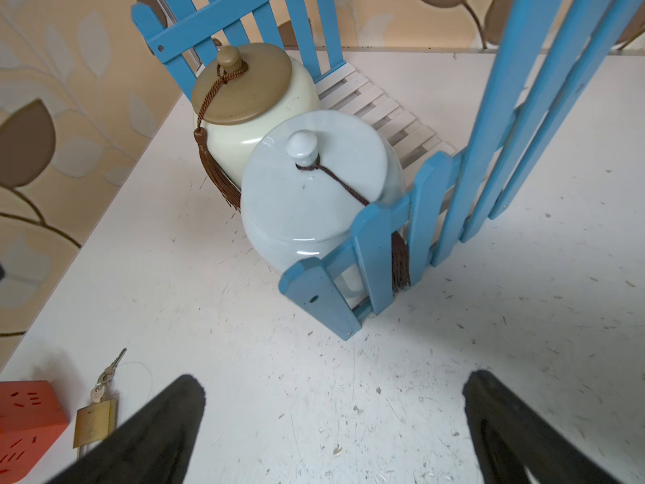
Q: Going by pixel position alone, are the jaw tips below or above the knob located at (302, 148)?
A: Below.
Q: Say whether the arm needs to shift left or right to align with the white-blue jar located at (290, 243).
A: Left.
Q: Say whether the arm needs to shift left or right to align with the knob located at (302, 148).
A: Left.
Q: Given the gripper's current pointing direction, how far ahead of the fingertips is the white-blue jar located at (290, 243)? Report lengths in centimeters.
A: 8.2 cm.
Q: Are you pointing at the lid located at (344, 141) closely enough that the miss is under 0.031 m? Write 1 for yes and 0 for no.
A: 0
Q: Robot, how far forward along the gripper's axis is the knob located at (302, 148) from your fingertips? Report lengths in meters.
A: 0.109 m.
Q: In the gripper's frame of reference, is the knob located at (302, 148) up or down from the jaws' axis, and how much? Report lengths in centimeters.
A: 5.9 cm up.
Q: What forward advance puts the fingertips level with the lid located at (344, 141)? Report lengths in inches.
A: 5.0 in.
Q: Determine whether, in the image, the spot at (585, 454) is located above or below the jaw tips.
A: Below.
